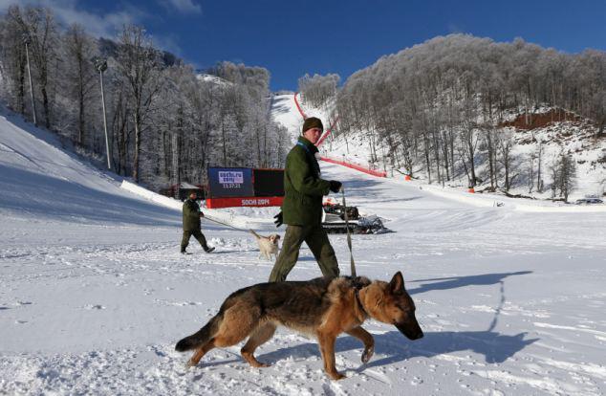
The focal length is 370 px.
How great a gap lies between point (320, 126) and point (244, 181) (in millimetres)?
24237

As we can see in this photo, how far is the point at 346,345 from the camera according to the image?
3.28 meters

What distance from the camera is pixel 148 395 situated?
2.29 metres

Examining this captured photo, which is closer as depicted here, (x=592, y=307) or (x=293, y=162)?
(x=293, y=162)

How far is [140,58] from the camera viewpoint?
102 ft

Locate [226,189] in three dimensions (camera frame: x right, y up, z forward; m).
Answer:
(-5.59, 0.59, 27.02)

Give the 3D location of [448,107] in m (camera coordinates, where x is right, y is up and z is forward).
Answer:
(30.60, 18.96, 78.12)

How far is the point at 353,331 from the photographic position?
2846mm

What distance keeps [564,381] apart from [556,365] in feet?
0.94

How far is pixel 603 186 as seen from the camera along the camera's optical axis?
47750mm

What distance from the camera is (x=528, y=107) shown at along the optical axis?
7650 cm

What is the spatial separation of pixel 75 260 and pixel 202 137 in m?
48.0

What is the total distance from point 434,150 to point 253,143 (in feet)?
106

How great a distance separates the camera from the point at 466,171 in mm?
59219

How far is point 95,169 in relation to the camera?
88.0 ft

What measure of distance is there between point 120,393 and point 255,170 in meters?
26.4

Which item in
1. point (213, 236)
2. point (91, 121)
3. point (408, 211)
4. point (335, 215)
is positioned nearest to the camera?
point (213, 236)

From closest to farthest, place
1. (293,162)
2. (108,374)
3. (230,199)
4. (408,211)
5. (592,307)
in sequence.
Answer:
(108,374), (293,162), (592,307), (230,199), (408,211)

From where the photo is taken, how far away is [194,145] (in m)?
56.1

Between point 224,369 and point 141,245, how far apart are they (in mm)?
9788

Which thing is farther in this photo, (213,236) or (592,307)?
(213,236)

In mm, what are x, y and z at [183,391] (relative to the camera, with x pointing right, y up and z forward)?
(-761, -1228, 2361)

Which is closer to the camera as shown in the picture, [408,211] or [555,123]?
[408,211]
